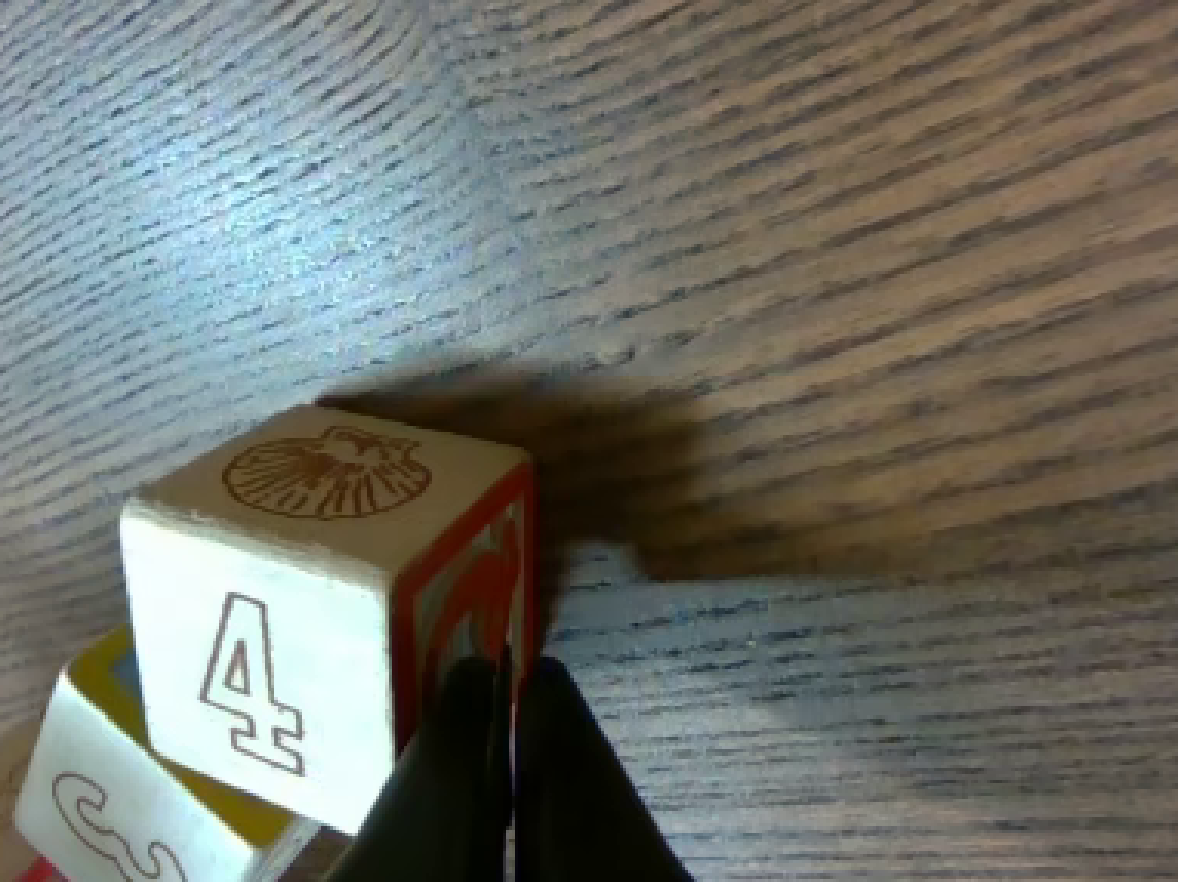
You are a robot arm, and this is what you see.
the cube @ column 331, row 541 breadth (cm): 4
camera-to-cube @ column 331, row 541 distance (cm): 9
